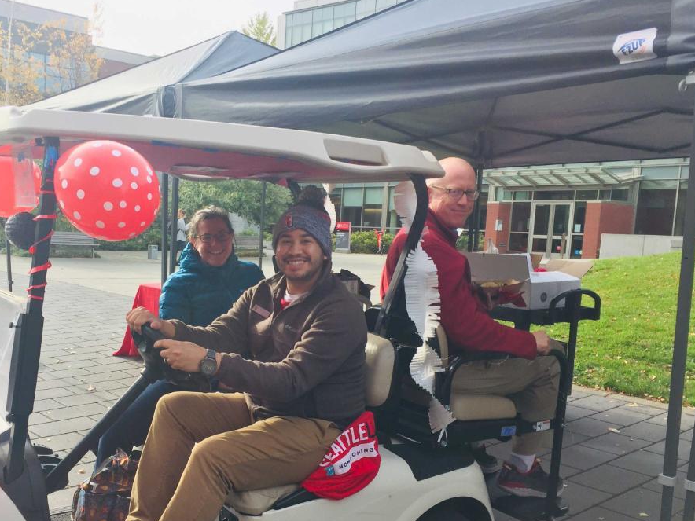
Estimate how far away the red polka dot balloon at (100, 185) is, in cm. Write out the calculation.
Opposite edges: (54, 191), (160, 191)
Actual size ≈ 27.3 cm
Size in the image = 160 - 54 = 106 px
Focal length ≈ 690 px
Depth = focal length * actual size / size in the image = 690 * 27.3 / 106 = 177.7 cm
